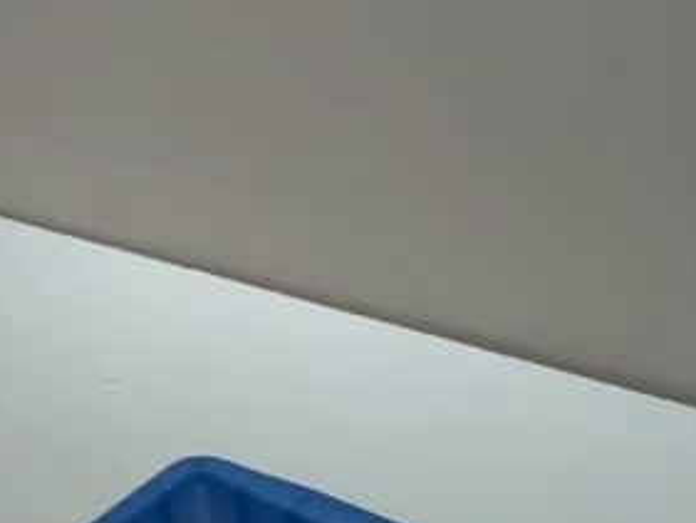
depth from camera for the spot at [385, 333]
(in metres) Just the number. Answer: 0.585
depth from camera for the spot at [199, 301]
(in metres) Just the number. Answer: 0.628
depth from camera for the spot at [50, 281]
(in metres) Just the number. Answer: 0.660
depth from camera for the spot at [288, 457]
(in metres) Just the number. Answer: 0.478
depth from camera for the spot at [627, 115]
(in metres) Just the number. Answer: 0.485
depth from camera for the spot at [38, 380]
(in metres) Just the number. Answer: 0.549
